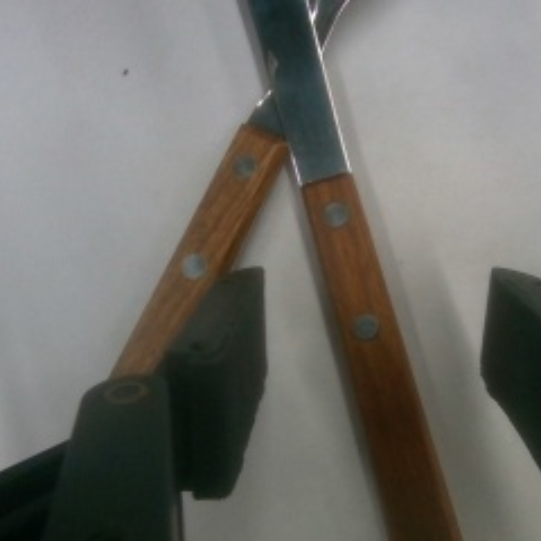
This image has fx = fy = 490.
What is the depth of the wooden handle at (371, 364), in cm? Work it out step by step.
Actual span ≈ 1.4 cm
Opposite edges: (350, 370), (407, 355)
Span in the image = √((407 − 350)² + (370 − 355)²) = 59 px
Depth = focal length × actual span ÷ span in the image = 490 × 1.4 ÷ 59 = 11.6 cm
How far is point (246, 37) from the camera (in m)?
0.134
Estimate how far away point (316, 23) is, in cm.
12.7
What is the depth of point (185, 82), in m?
0.133
